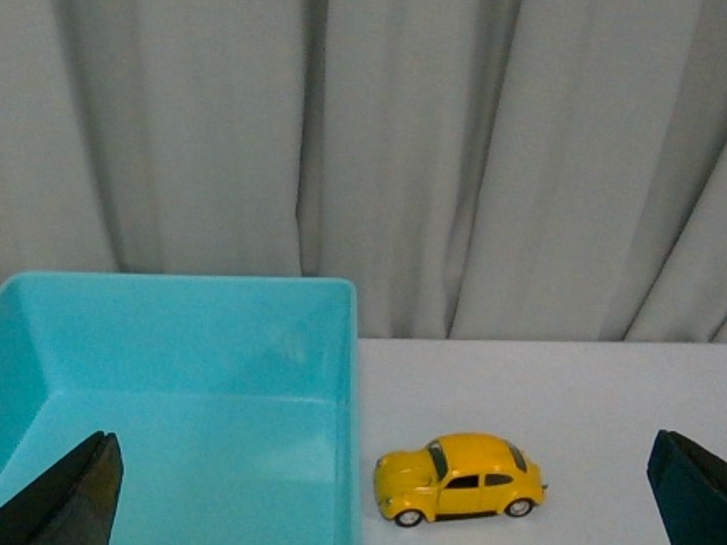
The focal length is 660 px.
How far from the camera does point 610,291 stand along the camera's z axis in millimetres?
552

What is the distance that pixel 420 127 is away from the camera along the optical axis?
0.47 metres

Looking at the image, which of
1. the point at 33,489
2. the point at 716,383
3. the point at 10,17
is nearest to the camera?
the point at 33,489

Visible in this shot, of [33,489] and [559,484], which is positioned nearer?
[33,489]

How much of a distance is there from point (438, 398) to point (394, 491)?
13.0 cm

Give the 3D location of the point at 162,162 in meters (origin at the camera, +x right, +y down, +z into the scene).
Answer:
(-0.144, -0.079, 0.467)

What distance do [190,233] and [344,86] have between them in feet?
0.53

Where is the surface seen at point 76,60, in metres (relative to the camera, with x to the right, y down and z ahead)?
(-0.193, -0.143, 0.434)

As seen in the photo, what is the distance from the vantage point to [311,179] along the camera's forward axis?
1.594ft

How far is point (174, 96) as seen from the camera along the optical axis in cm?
43.8

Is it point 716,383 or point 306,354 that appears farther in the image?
point 716,383

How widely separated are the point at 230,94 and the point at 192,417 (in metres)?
0.23

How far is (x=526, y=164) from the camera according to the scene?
0.48m

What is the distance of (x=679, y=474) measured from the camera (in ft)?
0.32

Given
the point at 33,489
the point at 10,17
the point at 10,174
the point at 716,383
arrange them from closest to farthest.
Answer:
the point at 33,489
the point at 10,17
the point at 10,174
the point at 716,383

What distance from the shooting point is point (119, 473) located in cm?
10.0

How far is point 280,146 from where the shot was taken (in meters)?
0.46

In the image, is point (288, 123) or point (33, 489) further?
point (288, 123)

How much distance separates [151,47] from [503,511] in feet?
1.21

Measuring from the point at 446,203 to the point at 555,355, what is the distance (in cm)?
17.2

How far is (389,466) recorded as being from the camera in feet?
1.32

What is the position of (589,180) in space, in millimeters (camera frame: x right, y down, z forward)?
(160, -65, 486)

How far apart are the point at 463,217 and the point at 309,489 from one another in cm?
23.2
